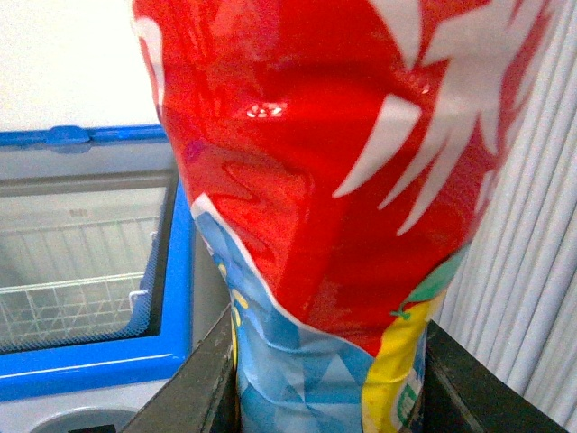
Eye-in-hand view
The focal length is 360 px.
Checking: how far is the white ribbed panel seen at x=532, y=271 from my camera right now (millimeters)? A rough figure will do. Use a full sentence. Answer: The range from the camera to the white ribbed panel seen at x=532, y=271 is 501 mm.
What is the distance between the camera and the drink seen at x=325, y=180 (millimeters)? A rough figure will do. Use a full sentence. Answer: The distance between the lens and the drink seen at x=325, y=180 is 52 mm.
Could you figure out which of the spot at pixel x=241, y=374 and the spot at pixel x=119, y=133 is farther away? Use a full sentence. Answer: Between the spot at pixel x=241, y=374 and the spot at pixel x=119, y=133, the one lying at greater depth is the spot at pixel x=119, y=133.
the depth at the spot at pixel x=143, y=368 (millimeters)? A rough figure will do. Use a full sentence. Answer: From the lens, the spot at pixel x=143, y=368 is about 286 mm away.
